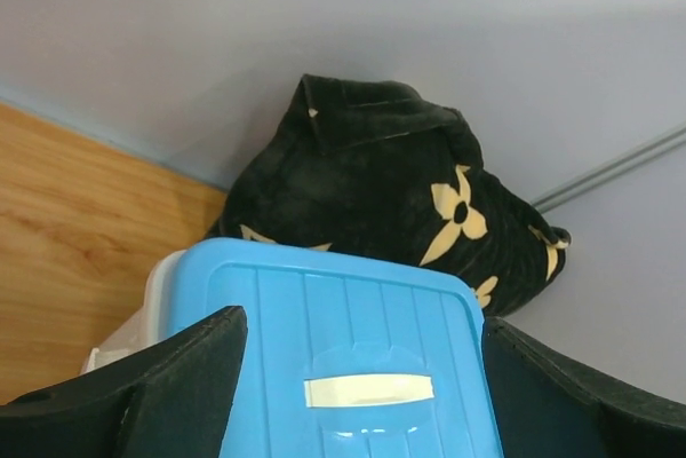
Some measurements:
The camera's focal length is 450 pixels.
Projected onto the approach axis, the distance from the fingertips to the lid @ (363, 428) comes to 43 mm.
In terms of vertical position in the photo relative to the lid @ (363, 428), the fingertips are further up.
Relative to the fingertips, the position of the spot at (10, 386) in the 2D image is lower.
